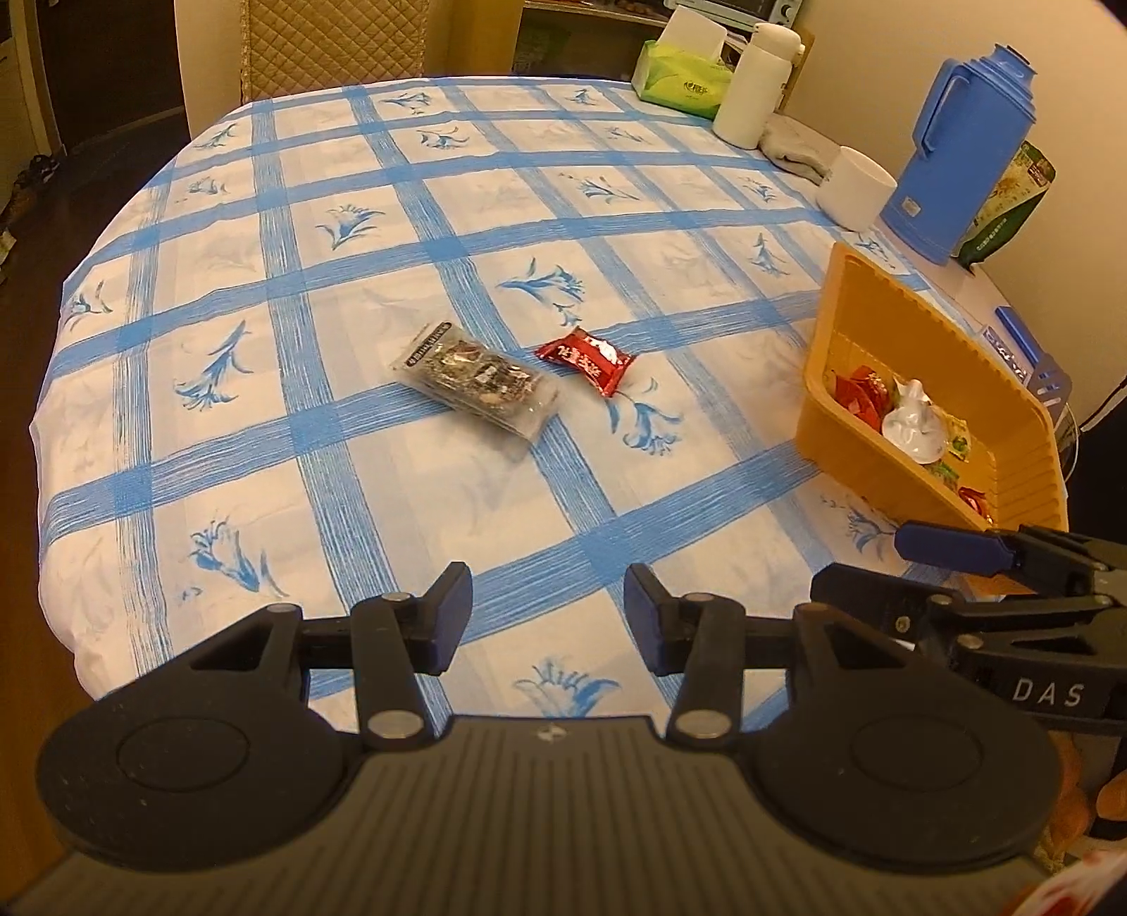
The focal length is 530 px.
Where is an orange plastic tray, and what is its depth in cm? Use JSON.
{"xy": [874, 323], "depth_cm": 37.0}
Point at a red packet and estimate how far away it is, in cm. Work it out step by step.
Position in the image: (600, 361)
Opposite edges: (557, 339), (621, 378)
Apparent size = sqrt((621 - 557)^2 + (378 - 339)^2) = 75 px
Physical size: about 4.4 cm
Depth = focal length * physical size / apparent size = 530 * 4.4 / 75 = 31.1 cm
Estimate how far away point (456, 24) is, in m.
1.046
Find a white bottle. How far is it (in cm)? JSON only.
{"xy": [761, 75], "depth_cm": 49.9}
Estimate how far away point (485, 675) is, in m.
0.208
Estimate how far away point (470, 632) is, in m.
0.217
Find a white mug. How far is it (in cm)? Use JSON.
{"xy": [854, 192], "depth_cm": 48.3}
